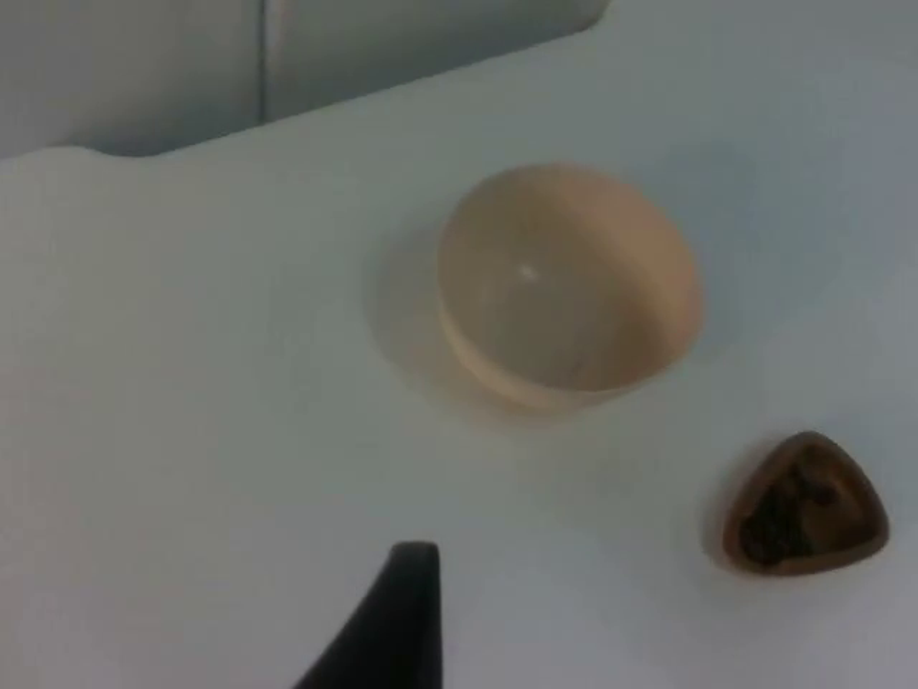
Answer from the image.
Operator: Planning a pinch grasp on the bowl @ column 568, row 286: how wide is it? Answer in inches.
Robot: 5.7 inches.
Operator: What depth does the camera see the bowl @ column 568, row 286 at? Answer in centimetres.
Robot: 53.7 centimetres.
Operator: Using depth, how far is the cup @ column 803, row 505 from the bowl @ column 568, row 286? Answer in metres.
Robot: 0.184 metres.
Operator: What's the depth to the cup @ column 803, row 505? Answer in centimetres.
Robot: 49.8 centimetres.
